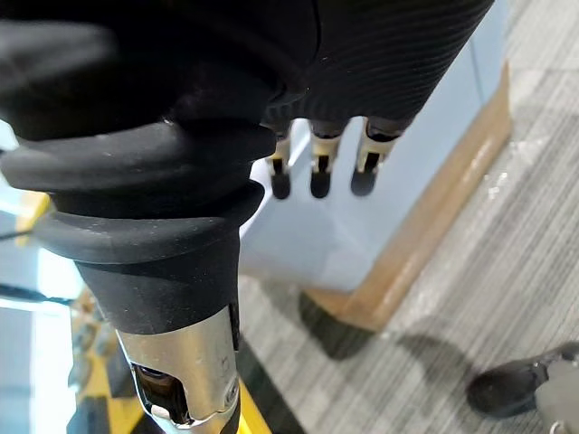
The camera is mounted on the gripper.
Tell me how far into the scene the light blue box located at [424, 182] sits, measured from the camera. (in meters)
Approximately 0.492 m.
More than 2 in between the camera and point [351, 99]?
Yes.
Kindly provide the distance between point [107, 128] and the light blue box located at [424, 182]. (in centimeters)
Approximately 53.2 cm.
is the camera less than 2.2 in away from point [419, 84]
No.
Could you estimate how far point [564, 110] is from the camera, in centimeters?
Approximately 51.4 cm.
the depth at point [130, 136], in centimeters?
Approximately 4.7 cm.
